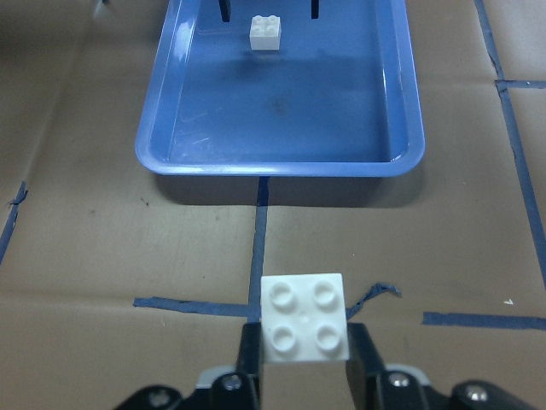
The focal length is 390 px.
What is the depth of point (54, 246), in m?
0.362
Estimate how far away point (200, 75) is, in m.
0.445
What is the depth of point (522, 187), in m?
0.355
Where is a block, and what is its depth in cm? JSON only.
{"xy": [304, 320], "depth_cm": 14.7}
